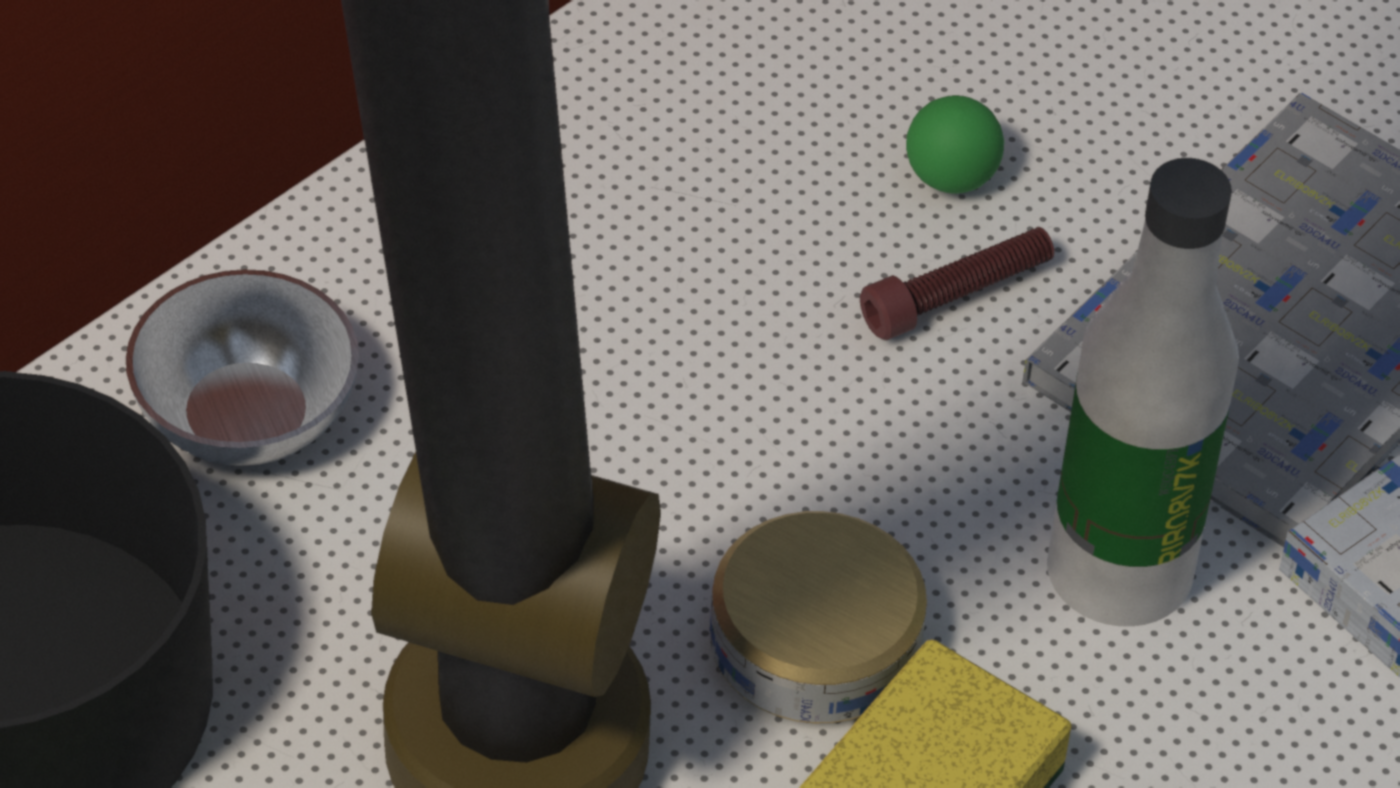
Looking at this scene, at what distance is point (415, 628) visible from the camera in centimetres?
155.4

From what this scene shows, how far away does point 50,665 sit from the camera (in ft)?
5.508

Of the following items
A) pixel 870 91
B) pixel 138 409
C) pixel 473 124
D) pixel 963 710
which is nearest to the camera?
pixel 473 124

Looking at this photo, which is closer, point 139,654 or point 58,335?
point 139,654

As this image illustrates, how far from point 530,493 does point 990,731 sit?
262 millimetres

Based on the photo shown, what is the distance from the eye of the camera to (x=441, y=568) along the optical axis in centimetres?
153.8

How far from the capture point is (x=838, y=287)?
182.3 centimetres

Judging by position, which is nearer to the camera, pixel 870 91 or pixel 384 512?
pixel 384 512

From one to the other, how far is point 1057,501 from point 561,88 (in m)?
0.333

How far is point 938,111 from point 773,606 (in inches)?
10.75

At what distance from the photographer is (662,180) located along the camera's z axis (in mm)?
1859

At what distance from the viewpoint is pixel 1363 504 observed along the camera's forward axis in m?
1.724

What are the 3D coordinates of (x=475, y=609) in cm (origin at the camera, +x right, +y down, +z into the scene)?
(-8.1, 7.8, 153.9)

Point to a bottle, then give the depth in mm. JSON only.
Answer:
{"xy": [1149, 413], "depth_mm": 1610}

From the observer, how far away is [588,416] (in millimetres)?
1774

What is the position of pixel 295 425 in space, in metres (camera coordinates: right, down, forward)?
(-0.167, 0.013, 1.760)

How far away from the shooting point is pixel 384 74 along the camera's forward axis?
1.248 meters

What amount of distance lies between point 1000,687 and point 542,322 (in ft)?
1.152

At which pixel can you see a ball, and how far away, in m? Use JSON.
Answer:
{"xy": [955, 144], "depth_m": 1.828}
